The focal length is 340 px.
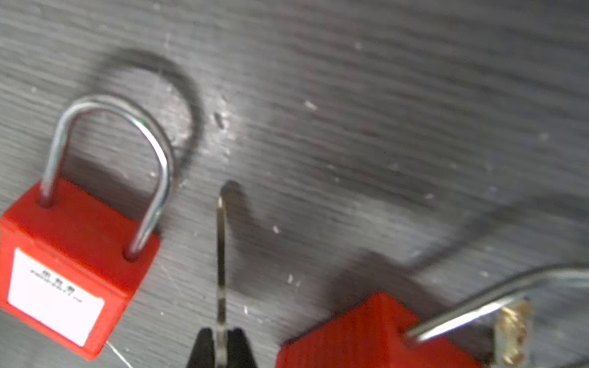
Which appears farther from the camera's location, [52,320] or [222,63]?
[52,320]

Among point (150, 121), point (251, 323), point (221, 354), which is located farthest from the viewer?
point (251, 323)

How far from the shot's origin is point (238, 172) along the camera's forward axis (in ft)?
0.27

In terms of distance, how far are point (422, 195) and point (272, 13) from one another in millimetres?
48

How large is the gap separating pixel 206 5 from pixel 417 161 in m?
0.05

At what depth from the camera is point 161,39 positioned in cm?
6.5

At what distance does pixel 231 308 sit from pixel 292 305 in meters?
0.02

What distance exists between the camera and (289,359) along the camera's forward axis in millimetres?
110

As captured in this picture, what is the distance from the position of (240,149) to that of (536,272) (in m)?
0.07

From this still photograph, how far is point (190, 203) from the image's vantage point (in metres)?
0.09

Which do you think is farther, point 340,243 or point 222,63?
point 340,243

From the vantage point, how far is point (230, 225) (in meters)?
0.09

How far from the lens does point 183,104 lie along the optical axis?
0.07m

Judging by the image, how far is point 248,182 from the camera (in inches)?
3.30

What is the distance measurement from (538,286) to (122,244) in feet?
0.31

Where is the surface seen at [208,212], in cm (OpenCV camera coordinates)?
(-2.4, 0.7, 9.1)

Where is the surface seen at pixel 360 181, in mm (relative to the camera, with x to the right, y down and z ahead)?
(14, -1, 81)

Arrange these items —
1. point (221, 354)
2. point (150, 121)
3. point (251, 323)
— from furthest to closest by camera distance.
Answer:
1. point (251, 323)
2. point (221, 354)
3. point (150, 121)

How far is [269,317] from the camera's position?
11.2 centimetres

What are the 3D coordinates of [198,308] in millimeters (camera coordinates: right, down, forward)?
(-33, 39, 114)

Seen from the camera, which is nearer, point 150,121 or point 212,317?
point 150,121

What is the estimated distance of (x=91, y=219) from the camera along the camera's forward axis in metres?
0.09

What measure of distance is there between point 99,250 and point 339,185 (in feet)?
0.21
